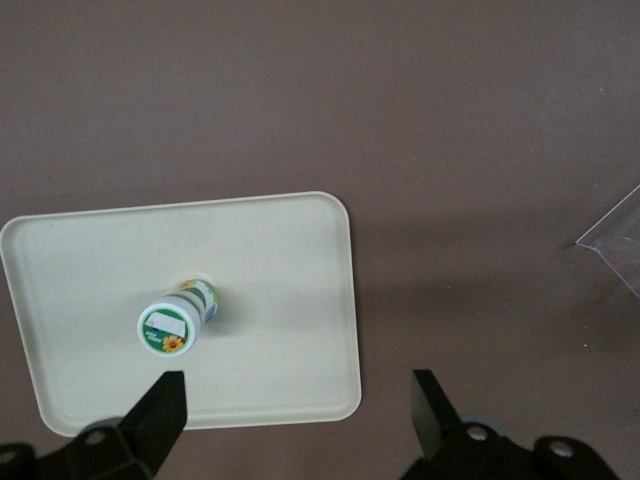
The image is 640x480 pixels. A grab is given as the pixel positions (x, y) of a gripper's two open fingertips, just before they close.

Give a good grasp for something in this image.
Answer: [[151, 291], [207, 343]]

